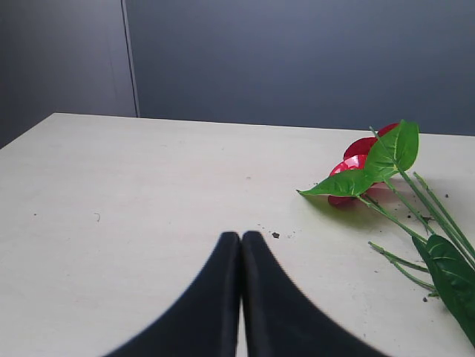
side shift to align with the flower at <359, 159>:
right: 16 centimetres
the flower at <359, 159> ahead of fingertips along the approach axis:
35 centimetres
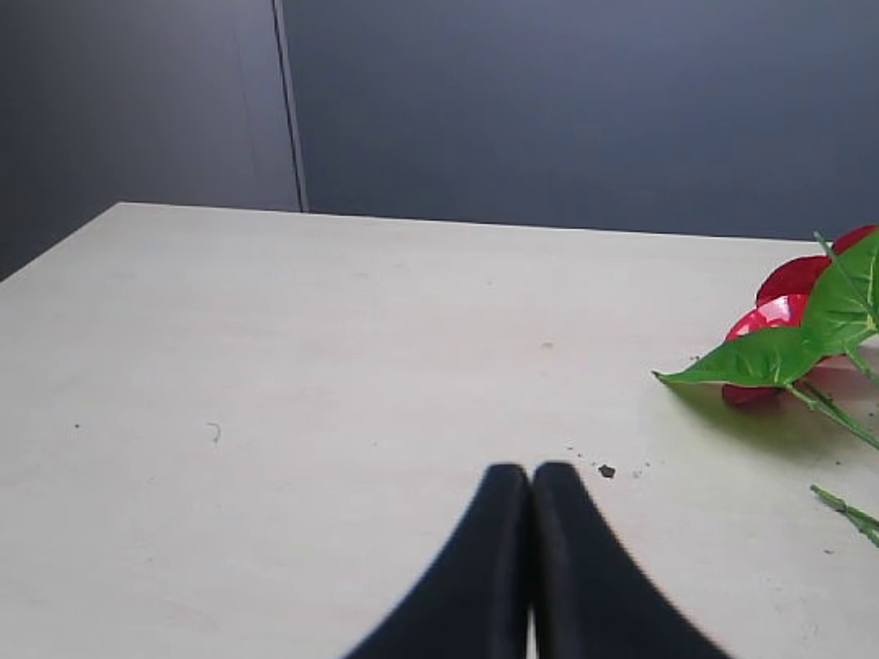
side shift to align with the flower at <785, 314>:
right: 15 centimetres
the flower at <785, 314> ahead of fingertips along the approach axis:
34 centimetres
